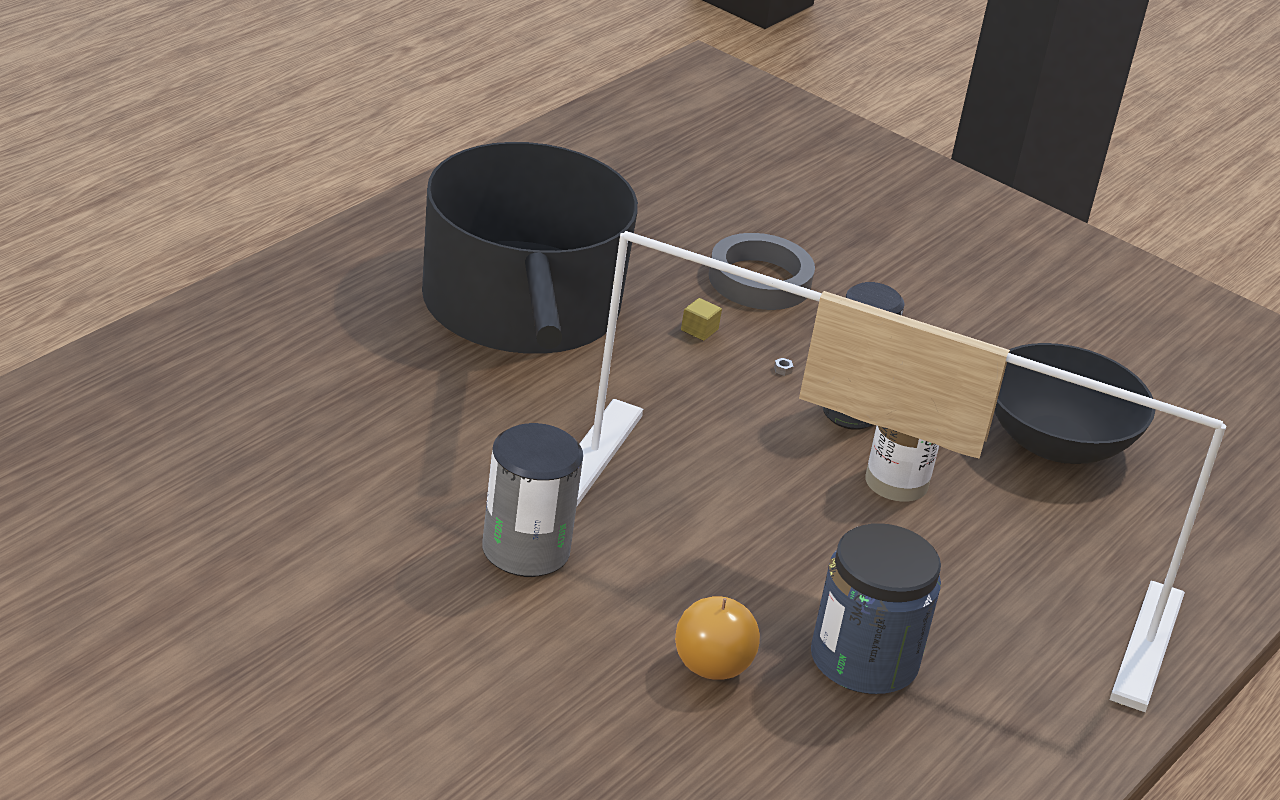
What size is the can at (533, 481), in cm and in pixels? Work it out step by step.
Real size: about 12.6 cm
Endpoints: (524, 576), (540, 424)
Size in the image = sqrt((540 - 524)^2 + (576 - 424)^2) = 153 px
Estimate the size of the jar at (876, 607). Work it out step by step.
Real size: about 13.4 cm
Endpoints: (856, 690), (897, 526)
Size in the image = sqrt((897 - 856)^2 + (690 - 526)^2) = 169 px
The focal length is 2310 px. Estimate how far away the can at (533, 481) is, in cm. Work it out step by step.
Depth = focal length * real size / size in the image = 2310 * 12.6 / 153 = 190.2 cm
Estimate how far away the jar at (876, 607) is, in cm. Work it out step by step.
Depth = focal length * real size / size in the image = 2310 * 13.4 / 169 = 183.2 cm
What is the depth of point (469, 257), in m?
2.13
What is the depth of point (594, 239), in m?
2.29
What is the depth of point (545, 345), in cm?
196.5
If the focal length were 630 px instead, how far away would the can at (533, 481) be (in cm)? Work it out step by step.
Depth = focal length * real size / size in the image = 630 * 12.6 / 153 = 51.9 cm
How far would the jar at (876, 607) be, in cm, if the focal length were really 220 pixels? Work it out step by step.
Depth = focal length * real size / size in the image = 220 * 13.4 / 169 = 17.4 cm
